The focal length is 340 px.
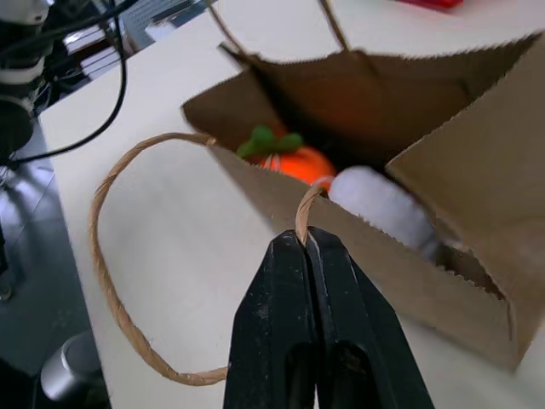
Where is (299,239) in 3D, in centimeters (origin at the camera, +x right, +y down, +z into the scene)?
(0.8, 0.9, 8.6)

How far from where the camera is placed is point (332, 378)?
59mm

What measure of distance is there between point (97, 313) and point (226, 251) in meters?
0.134

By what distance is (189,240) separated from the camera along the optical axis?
320 millimetres

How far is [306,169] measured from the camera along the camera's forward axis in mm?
261

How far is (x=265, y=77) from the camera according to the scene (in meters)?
0.263

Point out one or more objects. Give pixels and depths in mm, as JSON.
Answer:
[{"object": "orange carrot", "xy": [293, 162], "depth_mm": 267}, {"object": "white egg", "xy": [382, 204], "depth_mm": 196}]

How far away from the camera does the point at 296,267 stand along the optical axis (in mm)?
73

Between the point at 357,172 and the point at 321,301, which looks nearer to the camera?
the point at 321,301

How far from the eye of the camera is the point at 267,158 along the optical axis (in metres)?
0.273

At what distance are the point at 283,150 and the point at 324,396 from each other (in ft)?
0.740

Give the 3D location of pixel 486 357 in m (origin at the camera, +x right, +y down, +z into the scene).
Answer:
(0.128, 0.089, 0.194)

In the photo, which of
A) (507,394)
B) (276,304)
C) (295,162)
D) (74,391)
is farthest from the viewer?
(74,391)

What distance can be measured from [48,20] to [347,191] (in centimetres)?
27.4

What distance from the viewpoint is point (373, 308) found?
0.065 meters

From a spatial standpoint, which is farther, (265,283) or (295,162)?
(295,162)

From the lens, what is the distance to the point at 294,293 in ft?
0.217

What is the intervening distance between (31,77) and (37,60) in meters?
0.018
